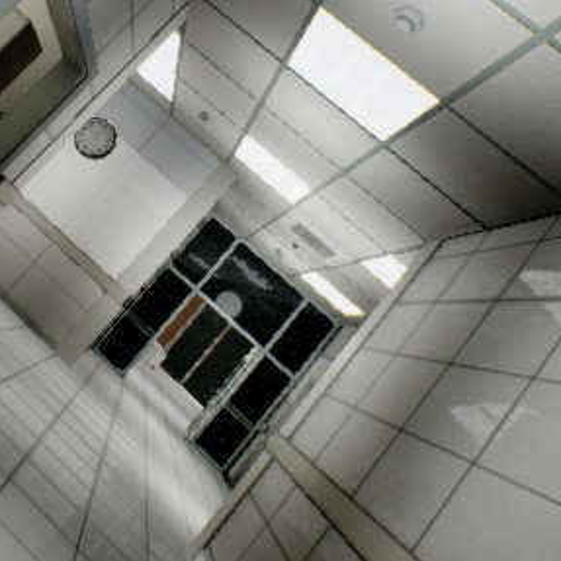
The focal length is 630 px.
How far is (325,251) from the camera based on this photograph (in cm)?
843

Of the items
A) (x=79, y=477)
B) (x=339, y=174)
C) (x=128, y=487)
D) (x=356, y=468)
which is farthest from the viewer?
(x=339, y=174)

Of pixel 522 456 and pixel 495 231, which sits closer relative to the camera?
pixel 522 456

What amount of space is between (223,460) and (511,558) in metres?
9.24

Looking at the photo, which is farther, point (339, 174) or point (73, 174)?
point (73, 174)

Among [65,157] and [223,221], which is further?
[223,221]

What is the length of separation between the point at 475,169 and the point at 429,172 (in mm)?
507

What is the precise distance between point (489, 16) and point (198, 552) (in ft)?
14.2

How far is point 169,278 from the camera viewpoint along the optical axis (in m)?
11.4

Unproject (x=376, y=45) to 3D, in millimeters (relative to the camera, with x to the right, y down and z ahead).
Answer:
(593, -1480, 3906)

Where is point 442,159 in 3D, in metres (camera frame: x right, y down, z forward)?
(1.11, -0.89, 4.63)

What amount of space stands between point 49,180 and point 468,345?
579 cm

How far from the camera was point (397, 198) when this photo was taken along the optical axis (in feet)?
18.7

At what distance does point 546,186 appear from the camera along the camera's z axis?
4.16 m

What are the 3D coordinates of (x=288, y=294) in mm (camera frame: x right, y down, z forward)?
(62, 165, 11874)

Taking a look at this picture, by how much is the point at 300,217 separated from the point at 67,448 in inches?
166

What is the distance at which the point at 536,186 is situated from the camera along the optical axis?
4212 mm

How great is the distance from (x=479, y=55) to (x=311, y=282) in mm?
7479

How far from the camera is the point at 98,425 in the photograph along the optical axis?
251 inches

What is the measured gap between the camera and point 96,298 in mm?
7942

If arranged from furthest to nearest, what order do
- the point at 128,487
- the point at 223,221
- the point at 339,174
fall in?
the point at 223,221 > the point at 339,174 > the point at 128,487

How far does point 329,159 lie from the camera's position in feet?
19.6

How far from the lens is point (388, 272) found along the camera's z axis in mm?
7648
